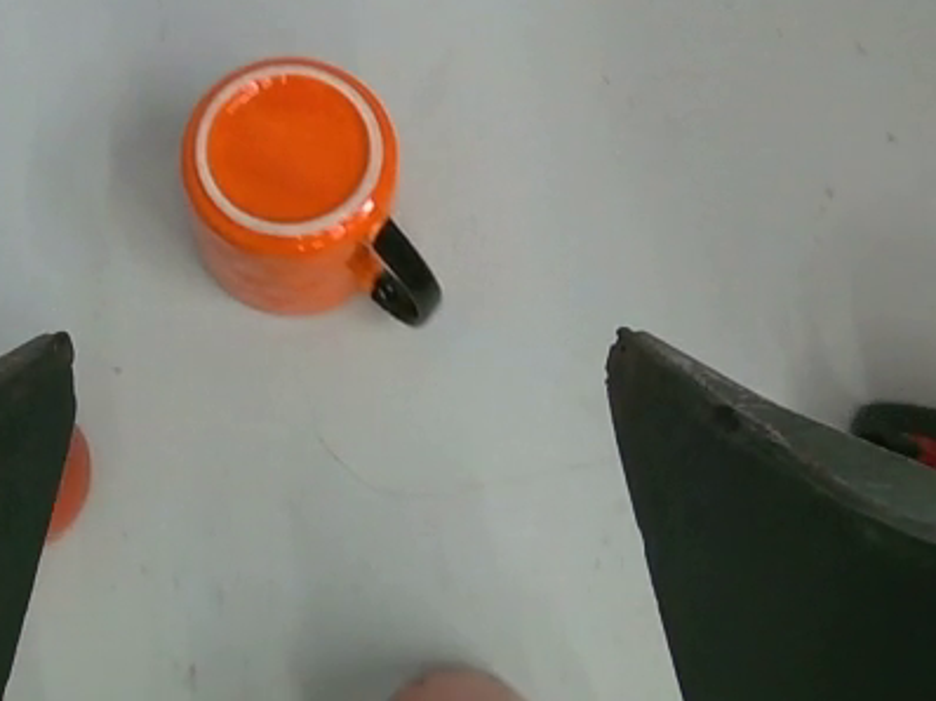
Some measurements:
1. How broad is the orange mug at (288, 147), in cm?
7.8
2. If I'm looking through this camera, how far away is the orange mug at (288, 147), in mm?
346
